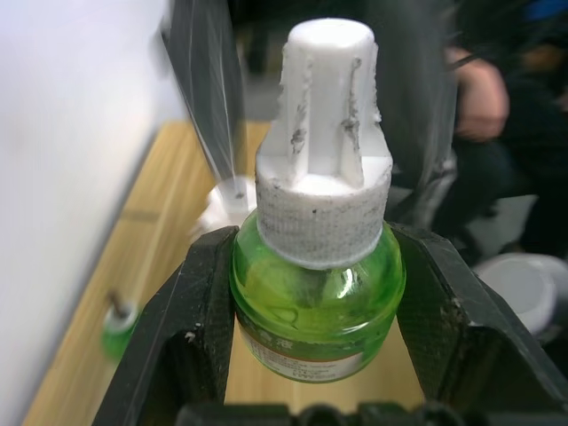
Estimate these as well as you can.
The camera is separated from the green bottle at (316, 293) by 67 mm.
A straight line from the spot at (38, 354) to the green bottle at (316, 293) would be 310 mm long.
Looking through the camera, the spot at (38, 354) is about 278 mm away.
